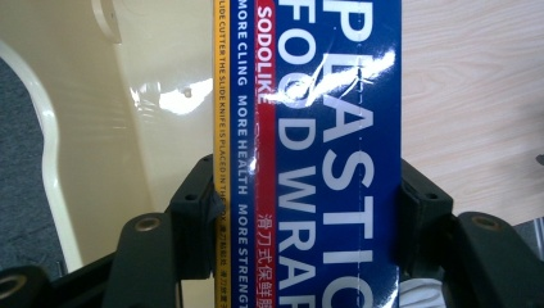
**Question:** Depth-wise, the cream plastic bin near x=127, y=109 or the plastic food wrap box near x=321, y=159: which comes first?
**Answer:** Checking the cream plastic bin near x=127, y=109 against the plastic food wrap box near x=321, y=159, the one with less depth is the plastic food wrap box.

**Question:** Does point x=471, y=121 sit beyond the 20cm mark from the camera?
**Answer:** Yes.

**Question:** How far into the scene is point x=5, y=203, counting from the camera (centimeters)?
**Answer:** Along the camera's viewing axis, point x=5, y=203 is 96.8cm out.

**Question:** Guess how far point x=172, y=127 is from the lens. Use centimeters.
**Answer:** Point x=172, y=127 has a depth from the camera of 33.5cm.

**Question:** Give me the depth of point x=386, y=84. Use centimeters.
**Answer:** From where the picture was taken, point x=386, y=84 is about 8.2cm away.

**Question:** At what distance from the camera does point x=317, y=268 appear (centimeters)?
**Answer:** In camera coordinates, point x=317, y=268 has a depth of 8.1cm.

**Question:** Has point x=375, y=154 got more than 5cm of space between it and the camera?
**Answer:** Yes.

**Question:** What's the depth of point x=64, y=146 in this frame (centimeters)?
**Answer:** Point x=64, y=146 is at a depth of 20.2cm.

